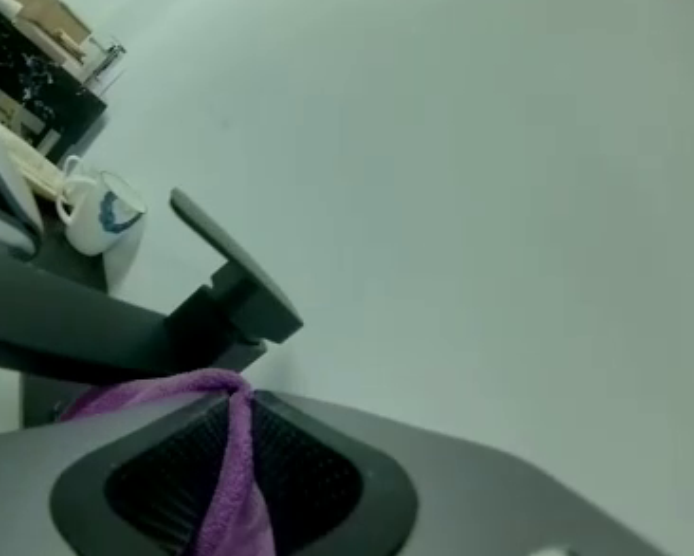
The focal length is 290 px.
Of the faucet spout at pixel (76, 323) and point (71, 54), the camera is closer to the faucet spout at pixel (76, 323).
The range from the camera to point (222, 111) is three hundred thirty-two millimetres.
Measured from the camera, the closer of point (279, 33) and point (275, 462) is point (275, 462).
Along the camera's viewing axis, point (177, 93) is four hundred ten millimetres out.
From the camera's viewpoint, the closer of point (143, 240) and point (319, 367) is point (319, 367).
The estimated distance from the faucet spout at pixel (76, 323) to point (177, 93) is five hundred forty-three millimetres.
The real-world distance between point (222, 111) and point (319, 367) is approximately three hundred fifty-eight millimetres.
